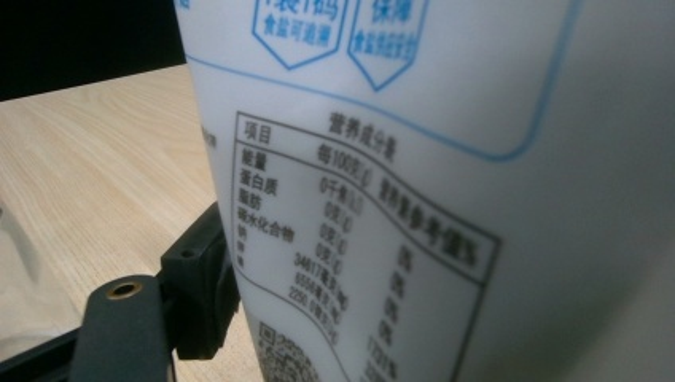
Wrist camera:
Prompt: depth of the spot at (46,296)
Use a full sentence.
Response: Measured from the camera, the spot at (46,296) is 0.173 meters away.

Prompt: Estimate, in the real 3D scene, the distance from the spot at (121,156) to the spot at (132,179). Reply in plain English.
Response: Straight-line distance, the spot at (121,156) to the spot at (132,179): 0.049 meters.

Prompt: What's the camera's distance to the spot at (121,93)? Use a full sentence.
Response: The photo places the spot at (121,93) at a depth of 0.452 meters.

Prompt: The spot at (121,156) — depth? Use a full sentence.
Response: The spot at (121,156) is at a depth of 0.300 meters.

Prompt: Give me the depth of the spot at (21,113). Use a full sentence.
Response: The photo places the spot at (21,113) at a depth of 0.406 meters.

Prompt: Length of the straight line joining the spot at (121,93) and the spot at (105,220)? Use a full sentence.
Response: The spot at (121,93) and the spot at (105,220) sit about 0.302 meters from each other.

